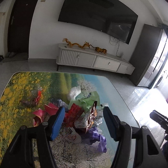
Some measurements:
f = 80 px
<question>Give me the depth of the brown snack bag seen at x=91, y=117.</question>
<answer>The range from the camera to the brown snack bag seen at x=91, y=117 is 187 millimeters.</answer>
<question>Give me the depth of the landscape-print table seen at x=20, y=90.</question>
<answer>The range from the camera to the landscape-print table seen at x=20, y=90 is 249 millimeters.</answer>
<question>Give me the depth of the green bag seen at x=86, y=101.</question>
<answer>The range from the camera to the green bag seen at x=86, y=101 is 237 millimeters.</answer>
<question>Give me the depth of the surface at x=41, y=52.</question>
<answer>The range from the camera to the surface at x=41, y=52 is 1245 millimeters.</answer>
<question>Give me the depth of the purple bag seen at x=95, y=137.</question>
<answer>The range from the camera to the purple bag seen at x=95, y=137 is 163 millimeters.</answer>
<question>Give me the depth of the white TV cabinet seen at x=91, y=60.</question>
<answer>The range from the camera to the white TV cabinet seen at x=91, y=60 is 1335 millimeters.</answer>
